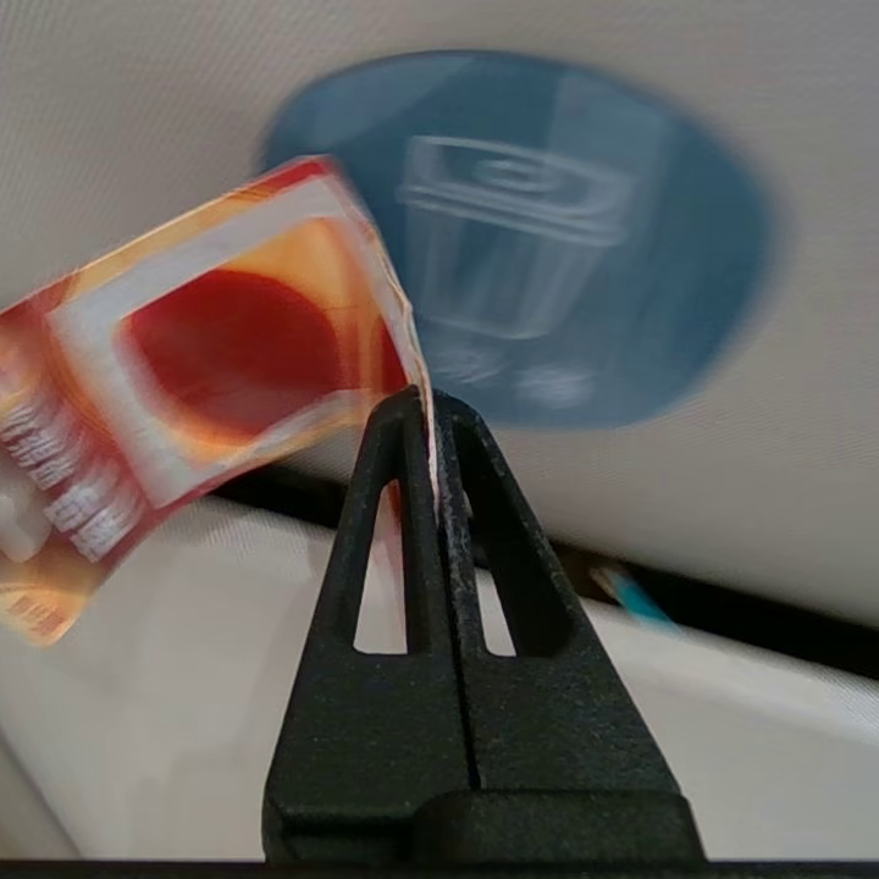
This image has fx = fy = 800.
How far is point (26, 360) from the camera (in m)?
0.17
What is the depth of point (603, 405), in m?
0.17
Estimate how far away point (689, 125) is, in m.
0.12
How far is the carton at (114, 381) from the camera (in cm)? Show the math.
Real span ≈ 5.7 cm
Opposite edges: (54, 282), (188, 503)
Span in pixels = √((188 − 54)² + (503 − 282)²) = 258 px
Depth = focal length × real span ÷ span in pixels = 800 × 5.7 ÷ 258 = 17.7 cm
